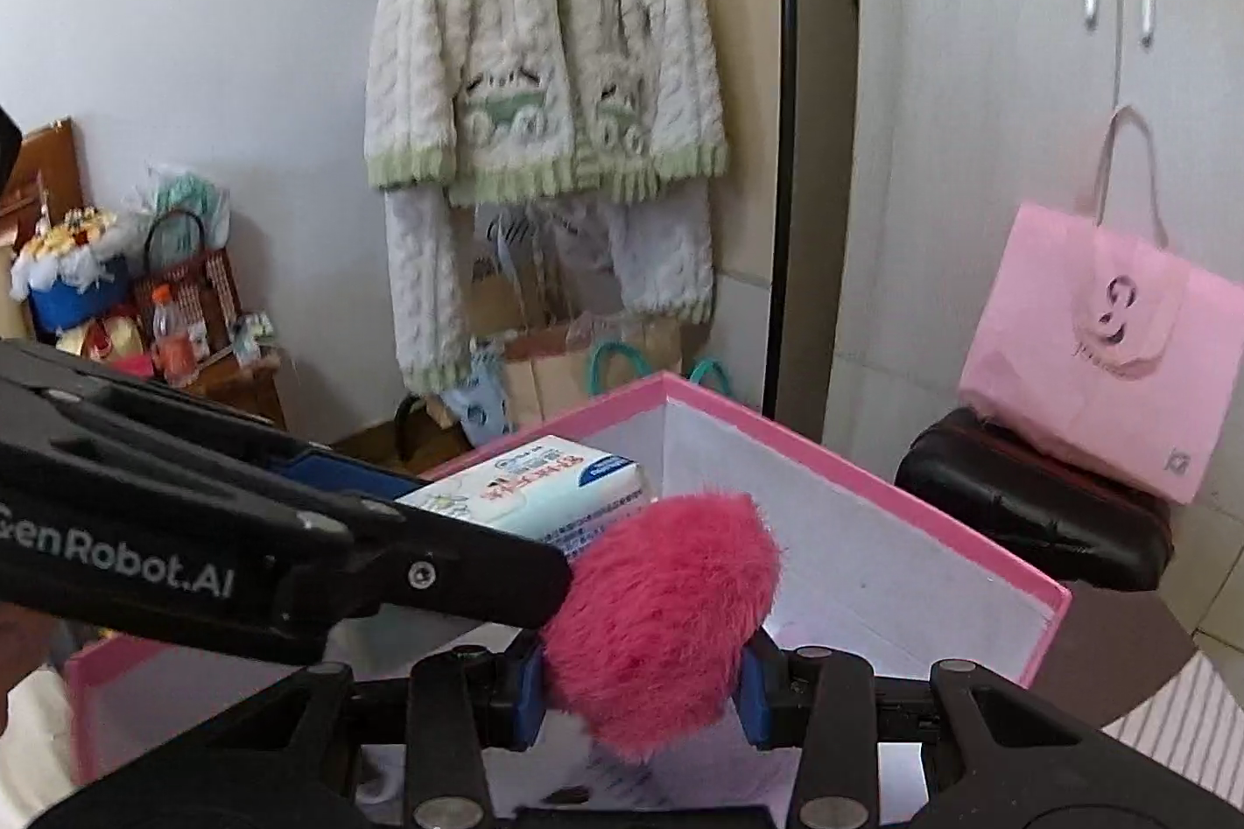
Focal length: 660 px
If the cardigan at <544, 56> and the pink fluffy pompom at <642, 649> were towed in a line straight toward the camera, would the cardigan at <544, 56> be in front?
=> no
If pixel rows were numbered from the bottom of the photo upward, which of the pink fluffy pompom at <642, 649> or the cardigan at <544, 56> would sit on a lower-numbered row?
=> the pink fluffy pompom
